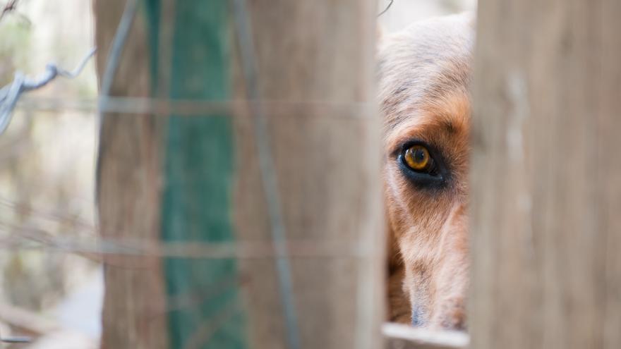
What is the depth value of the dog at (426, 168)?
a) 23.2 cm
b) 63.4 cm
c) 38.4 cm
b)
